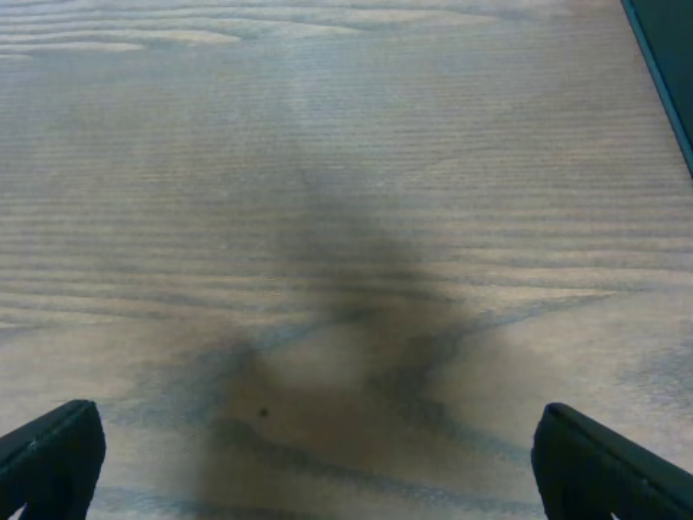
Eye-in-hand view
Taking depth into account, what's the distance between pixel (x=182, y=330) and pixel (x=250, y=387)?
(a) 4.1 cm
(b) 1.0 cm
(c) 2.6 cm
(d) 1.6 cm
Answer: a
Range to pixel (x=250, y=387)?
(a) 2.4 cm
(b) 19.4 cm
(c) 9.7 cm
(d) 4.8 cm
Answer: b
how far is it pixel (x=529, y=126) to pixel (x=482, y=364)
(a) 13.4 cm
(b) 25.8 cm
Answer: a
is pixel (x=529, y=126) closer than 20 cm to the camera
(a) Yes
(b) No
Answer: b
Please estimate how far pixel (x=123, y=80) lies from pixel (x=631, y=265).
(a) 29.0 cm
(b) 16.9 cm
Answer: a
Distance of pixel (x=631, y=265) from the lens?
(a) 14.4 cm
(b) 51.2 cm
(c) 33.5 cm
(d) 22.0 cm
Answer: d
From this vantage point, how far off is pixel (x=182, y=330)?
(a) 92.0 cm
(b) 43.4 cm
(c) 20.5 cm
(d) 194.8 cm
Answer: c
